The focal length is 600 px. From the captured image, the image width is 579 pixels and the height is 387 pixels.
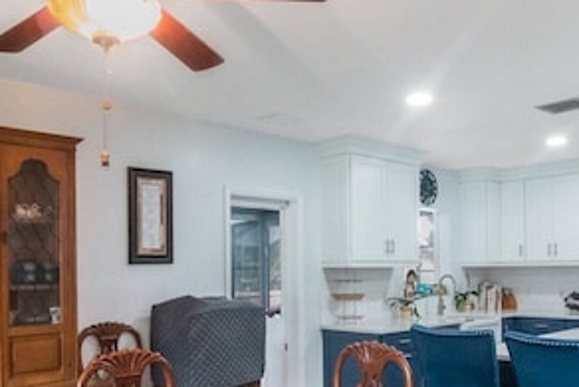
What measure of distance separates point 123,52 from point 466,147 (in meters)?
3.51

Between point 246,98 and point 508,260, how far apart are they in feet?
13.4

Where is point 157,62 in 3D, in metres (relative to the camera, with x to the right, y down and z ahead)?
(-0.69, -0.66, 3.24)

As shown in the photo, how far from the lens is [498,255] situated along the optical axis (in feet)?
22.0

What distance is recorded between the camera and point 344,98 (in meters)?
3.92

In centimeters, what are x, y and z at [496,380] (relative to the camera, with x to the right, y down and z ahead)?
(104, 94, 290)

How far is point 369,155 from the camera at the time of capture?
5283 mm

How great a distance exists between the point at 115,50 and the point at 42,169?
81 cm

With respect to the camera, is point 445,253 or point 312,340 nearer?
point 312,340

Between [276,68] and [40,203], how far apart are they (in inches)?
59.0

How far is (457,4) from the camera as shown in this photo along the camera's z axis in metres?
2.58

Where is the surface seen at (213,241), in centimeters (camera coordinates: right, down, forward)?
(-57, 36, 440)

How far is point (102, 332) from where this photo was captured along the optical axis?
3587 mm

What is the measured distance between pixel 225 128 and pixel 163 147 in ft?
1.89

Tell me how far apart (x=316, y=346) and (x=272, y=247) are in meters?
0.94

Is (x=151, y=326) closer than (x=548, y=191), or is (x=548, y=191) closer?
(x=151, y=326)

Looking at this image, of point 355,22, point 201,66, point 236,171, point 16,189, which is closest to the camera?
point 201,66

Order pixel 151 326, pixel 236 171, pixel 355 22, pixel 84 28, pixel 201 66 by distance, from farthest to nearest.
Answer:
pixel 236 171, pixel 151 326, pixel 355 22, pixel 201 66, pixel 84 28

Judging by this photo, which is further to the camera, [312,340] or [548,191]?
[548,191]

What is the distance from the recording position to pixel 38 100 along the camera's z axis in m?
3.67

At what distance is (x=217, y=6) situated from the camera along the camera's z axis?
2562 millimetres

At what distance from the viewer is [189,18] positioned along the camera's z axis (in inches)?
105

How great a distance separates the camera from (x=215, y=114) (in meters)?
4.28
